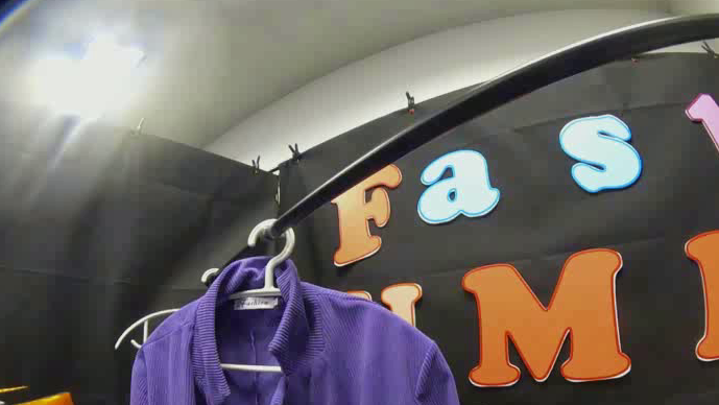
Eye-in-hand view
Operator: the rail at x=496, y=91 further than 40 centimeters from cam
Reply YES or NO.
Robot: NO
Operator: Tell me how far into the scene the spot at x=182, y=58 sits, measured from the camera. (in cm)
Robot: around 200.6 centimeters
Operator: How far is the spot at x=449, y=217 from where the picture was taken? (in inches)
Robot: around 35.2 inches
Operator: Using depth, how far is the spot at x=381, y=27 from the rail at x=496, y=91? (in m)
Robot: around 2.241 meters
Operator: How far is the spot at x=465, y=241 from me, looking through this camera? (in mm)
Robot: around 831 millimeters
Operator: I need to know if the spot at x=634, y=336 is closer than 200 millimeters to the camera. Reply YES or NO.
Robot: NO
